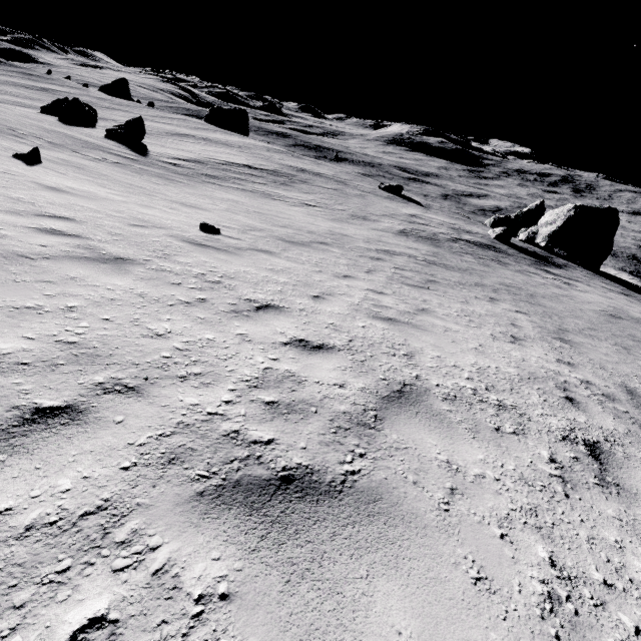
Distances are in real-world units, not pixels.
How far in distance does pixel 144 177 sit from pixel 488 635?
1779cm

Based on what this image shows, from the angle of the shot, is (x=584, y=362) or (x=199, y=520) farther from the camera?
(x=584, y=362)

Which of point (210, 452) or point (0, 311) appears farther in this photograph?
point (0, 311)

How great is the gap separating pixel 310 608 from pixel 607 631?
162 cm

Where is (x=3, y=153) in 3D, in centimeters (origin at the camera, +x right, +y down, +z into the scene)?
(-961, -506, 972)

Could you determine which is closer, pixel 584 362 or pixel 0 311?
pixel 0 311

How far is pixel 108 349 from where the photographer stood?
8.17 feet

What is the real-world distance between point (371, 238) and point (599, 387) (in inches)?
457

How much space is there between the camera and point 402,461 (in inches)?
93.4

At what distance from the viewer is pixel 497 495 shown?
2.36 m

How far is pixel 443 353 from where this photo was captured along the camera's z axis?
4.82 meters

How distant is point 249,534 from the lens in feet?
4.96

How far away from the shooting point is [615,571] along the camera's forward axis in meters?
2.06

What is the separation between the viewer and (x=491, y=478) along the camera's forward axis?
2.51 meters

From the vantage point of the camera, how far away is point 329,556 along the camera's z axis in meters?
1.54

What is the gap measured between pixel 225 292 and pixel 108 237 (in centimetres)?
241

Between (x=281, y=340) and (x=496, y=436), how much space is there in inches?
93.5

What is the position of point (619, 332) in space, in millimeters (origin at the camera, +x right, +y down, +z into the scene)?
(11092, 427, 11891)

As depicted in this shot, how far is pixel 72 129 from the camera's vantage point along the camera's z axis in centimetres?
2362

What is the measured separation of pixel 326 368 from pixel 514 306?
9.97m

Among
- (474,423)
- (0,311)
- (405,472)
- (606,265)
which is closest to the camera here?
(405,472)

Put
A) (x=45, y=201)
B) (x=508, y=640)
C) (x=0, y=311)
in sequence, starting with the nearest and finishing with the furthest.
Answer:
(x=508, y=640) → (x=0, y=311) → (x=45, y=201)

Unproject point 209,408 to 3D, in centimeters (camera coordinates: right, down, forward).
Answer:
(-77, 61, 222)
